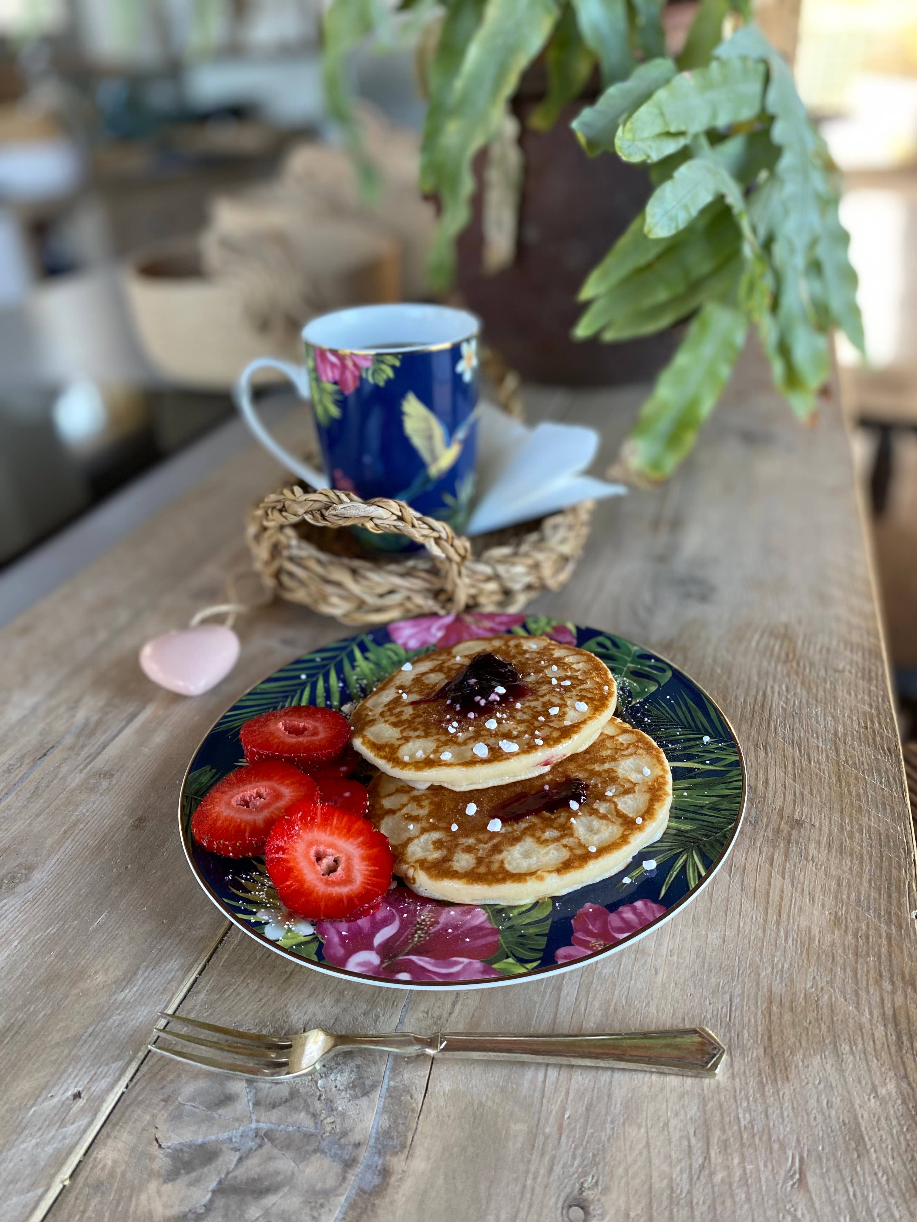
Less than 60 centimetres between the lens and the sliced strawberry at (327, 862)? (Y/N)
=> Y.
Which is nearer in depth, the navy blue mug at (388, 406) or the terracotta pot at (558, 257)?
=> navy blue mug
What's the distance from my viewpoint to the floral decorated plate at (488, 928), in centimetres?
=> 42.1
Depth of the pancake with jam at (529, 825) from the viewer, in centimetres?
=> 45.1
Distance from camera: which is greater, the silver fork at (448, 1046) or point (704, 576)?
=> point (704, 576)
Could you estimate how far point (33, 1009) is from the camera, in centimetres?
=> 43.0
